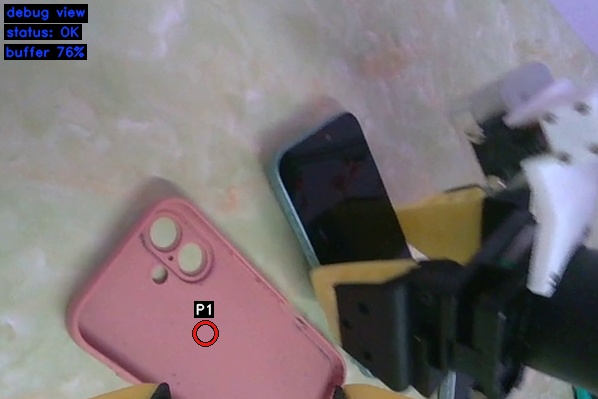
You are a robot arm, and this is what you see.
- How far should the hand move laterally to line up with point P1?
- 2.2 centimeters to the left
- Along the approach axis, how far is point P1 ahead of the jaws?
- Roughly 9.8 centimeters
